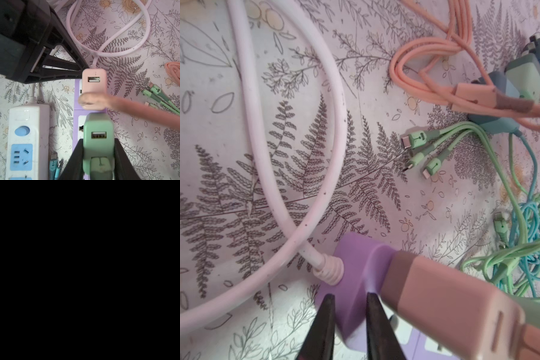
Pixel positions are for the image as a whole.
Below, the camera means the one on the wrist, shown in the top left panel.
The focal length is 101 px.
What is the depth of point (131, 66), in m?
0.180
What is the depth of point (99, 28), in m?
0.194
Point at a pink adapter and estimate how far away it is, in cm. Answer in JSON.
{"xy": [94, 87], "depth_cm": 10.0}
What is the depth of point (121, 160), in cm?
6.3
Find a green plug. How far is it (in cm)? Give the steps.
Pixel: (97, 131)
Opposite edges: (83, 146), (114, 146)
Span in the image = 114 - 83 = 31 px
Real span ≈ 2.3 cm
Distance = focal length × real span / span in the image = 101 × 2.3 / 31 = 7.5 cm
